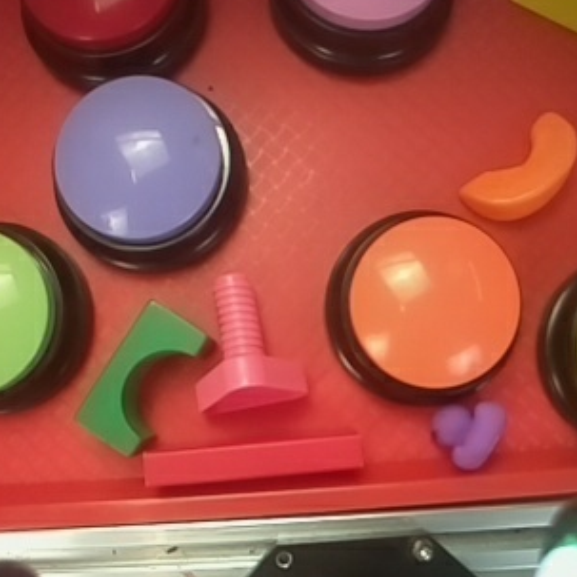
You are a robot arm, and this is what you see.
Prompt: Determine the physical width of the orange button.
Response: 7.3 cm

